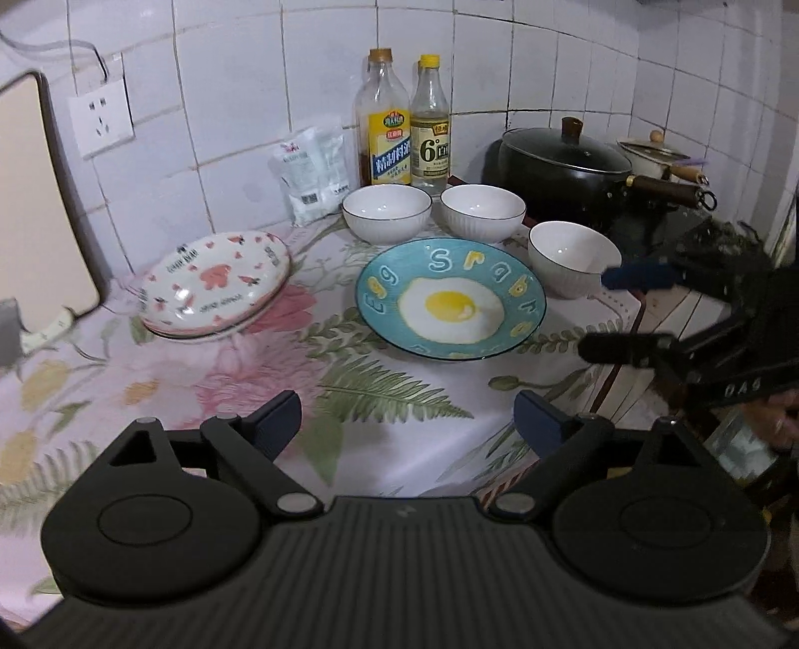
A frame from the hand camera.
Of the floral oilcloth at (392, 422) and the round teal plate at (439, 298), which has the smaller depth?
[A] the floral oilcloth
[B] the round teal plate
A
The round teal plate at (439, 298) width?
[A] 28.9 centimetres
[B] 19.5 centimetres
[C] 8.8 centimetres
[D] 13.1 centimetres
B
